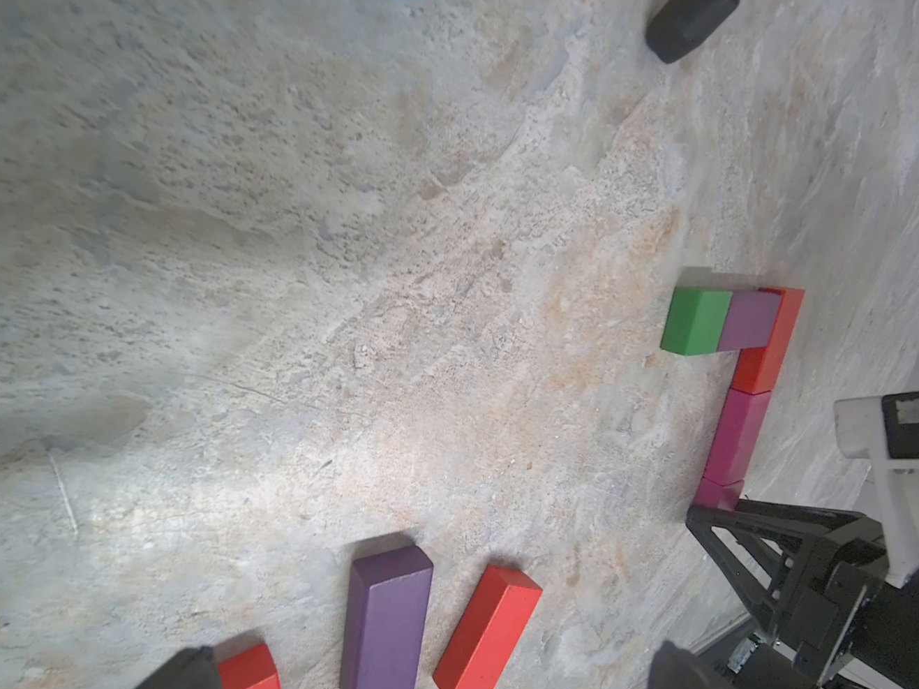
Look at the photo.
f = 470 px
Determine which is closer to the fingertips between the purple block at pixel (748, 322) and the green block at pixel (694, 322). green block
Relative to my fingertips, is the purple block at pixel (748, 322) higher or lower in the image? higher
